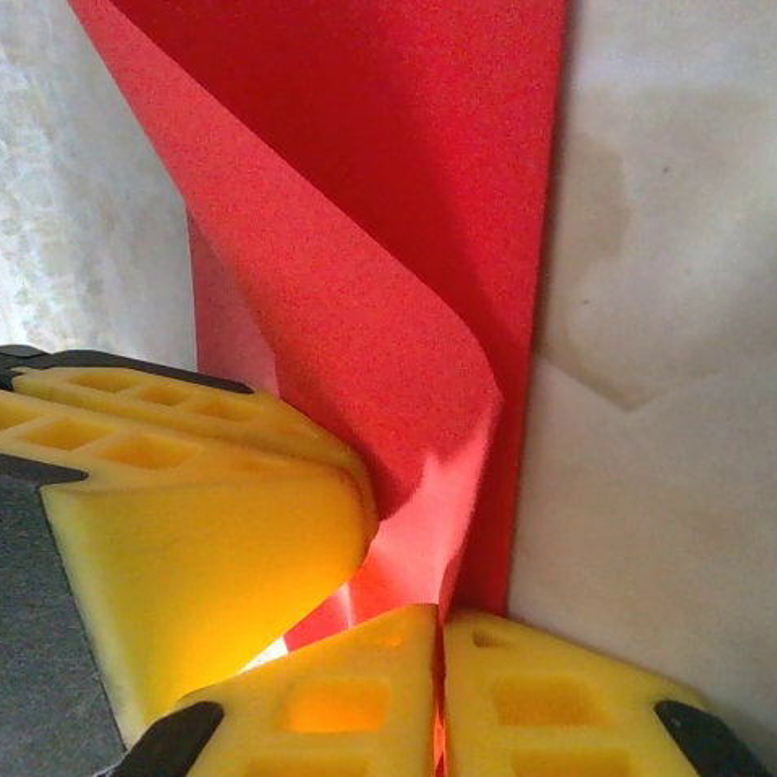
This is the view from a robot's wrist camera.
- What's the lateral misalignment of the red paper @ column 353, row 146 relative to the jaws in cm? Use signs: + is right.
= -1.2
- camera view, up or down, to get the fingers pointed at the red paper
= up
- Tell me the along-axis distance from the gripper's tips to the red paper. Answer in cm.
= 2.0
